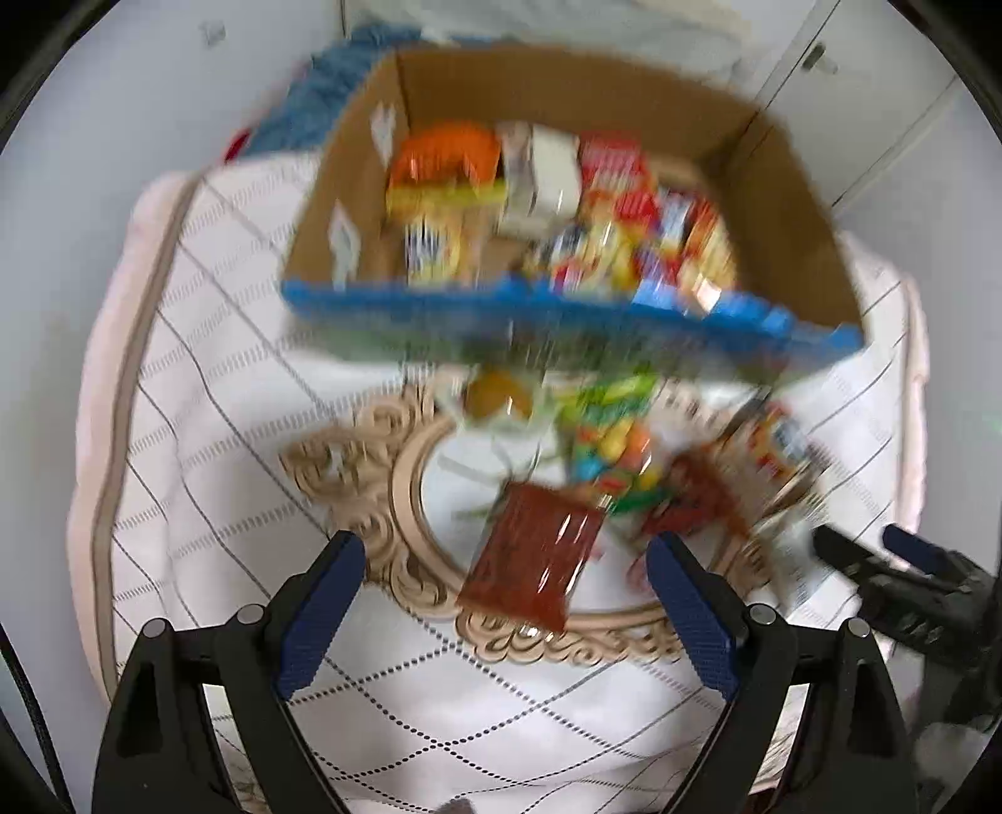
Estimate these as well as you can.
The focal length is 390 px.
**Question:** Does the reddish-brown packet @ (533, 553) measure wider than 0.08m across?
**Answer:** no

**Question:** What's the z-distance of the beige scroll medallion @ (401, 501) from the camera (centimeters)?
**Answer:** 22.6cm

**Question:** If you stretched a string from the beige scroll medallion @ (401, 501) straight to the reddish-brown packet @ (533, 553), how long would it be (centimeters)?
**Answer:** 8.5cm

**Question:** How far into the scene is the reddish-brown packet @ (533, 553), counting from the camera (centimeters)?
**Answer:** 22.1cm

